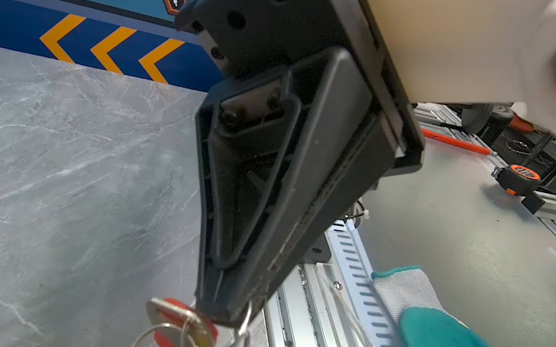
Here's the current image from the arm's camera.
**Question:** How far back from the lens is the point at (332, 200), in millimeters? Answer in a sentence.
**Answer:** The depth is 112 mm.

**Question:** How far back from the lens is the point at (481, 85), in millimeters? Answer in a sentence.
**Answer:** The depth is 117 mm.

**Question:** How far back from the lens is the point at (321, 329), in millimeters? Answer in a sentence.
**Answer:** The depth is 313 mm.

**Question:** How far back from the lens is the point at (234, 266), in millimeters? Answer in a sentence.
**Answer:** The depth is 100 mm.

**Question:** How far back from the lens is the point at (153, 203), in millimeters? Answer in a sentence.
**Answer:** The depth is 361 mm.

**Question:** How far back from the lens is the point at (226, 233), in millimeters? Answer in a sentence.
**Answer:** The depth is 113 mm.

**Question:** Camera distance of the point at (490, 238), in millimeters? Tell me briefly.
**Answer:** Estimated at 534 mm.

